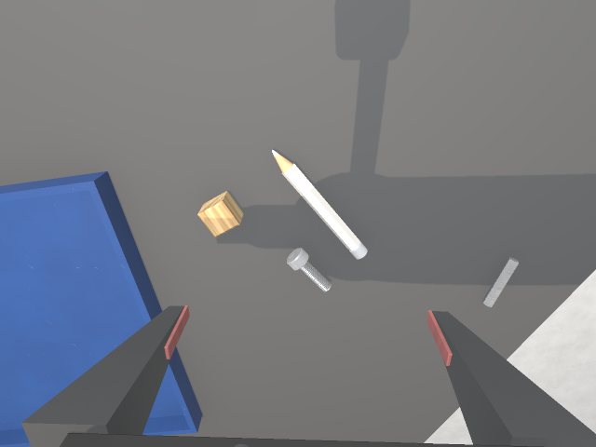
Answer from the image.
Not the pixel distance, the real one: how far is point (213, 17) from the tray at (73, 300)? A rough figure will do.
24 centimeters
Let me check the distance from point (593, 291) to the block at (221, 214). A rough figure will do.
129 centimeters
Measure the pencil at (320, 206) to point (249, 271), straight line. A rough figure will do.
8 centimeters
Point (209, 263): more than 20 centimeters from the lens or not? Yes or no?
yes
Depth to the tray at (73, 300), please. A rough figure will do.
30 centimeters
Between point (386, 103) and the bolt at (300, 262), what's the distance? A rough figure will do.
12 centimeters
